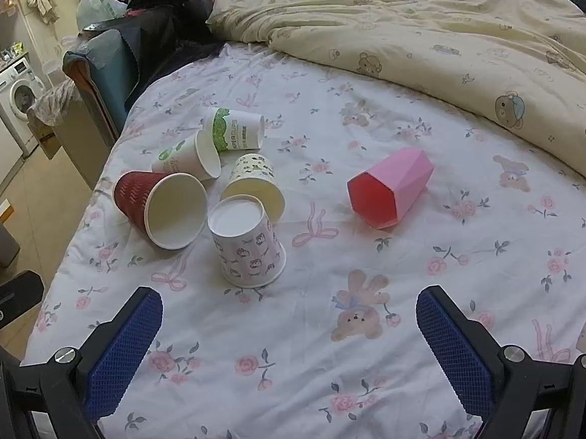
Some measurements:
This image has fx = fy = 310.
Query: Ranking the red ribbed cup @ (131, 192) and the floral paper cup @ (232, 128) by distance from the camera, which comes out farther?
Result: The floral paper cup
